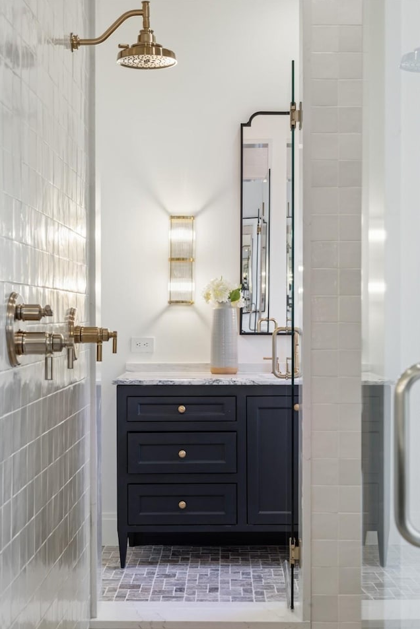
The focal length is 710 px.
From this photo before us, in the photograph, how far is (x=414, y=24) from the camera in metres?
1.49

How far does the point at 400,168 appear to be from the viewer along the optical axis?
1.60 m

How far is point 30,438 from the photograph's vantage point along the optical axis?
165 cm

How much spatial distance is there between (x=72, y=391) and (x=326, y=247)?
0.99 meters

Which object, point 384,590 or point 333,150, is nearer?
point 384,590

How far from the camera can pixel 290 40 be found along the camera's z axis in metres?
3.81

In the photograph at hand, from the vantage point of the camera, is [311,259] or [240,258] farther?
[240,258]

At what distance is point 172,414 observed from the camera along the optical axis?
331 centimetres

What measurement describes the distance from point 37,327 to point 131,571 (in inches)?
74.8

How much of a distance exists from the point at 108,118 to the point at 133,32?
473mm

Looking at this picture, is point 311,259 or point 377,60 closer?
point 377,60

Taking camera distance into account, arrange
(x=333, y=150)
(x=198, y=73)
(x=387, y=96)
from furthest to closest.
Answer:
1. (x=198, y=73)
2. (x=333, y=150)
3. (x=387, y=96)

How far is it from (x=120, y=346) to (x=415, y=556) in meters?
2.54

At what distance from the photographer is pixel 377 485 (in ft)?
6.03

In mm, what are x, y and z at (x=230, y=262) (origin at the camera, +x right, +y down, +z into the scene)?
(113, -283, 3848)

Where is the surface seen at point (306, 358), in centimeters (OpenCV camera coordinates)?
(34, 15, 247)

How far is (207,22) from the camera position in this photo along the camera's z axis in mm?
3802

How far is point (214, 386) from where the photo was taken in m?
3.33

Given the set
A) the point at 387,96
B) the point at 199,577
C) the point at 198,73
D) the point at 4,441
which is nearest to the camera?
the point at 4,441

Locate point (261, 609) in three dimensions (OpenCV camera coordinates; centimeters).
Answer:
(19, 107, 257)

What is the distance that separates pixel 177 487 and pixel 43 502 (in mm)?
1567

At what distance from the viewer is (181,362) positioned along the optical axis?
382 centimetres

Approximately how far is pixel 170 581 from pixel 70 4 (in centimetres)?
233
